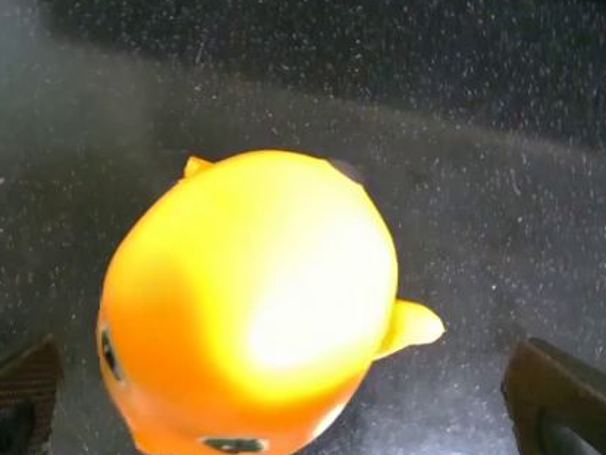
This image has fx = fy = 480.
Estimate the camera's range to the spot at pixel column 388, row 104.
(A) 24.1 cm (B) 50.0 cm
A
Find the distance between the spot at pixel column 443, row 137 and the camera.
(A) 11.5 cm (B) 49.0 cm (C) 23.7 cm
C
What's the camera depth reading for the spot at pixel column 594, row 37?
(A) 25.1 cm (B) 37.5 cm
A
